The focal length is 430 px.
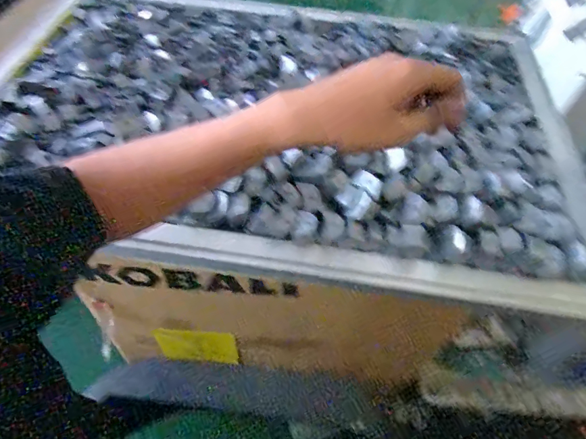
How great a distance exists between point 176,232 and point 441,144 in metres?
0.342

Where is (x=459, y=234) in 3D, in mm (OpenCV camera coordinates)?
(180, 16, 477)

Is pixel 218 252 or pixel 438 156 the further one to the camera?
pixel 438 156

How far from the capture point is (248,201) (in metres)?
0.517

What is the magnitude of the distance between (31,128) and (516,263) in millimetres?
640

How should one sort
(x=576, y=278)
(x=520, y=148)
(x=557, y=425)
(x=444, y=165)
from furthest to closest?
(x=557, y=425), (x=520, y=148), (x=444, y=165), (x=576, y=278)

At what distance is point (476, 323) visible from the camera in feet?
3.220

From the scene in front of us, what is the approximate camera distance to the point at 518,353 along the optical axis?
940 mm

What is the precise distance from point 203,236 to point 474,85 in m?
0.463

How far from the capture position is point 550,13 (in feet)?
3.631

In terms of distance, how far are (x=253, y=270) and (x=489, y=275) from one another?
25.9cm

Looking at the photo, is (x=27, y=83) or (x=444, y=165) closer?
(x=444, y=165)

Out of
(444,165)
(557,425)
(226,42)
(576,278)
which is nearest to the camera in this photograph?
(576,278)

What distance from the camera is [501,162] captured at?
578 mm

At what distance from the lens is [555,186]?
572 mm

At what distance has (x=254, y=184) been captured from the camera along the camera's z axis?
0.511m

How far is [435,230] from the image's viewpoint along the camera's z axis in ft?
1.603

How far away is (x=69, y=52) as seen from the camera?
2.309 feet

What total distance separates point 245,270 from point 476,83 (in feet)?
1.508

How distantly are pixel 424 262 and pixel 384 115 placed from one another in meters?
0.212

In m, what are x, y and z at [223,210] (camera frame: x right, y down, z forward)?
(-0.083, -0.011, 0.510)

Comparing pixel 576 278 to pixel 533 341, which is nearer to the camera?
pixel 576 278

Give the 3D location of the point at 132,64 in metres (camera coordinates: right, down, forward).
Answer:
(-0.249, -0.239, 0.649)
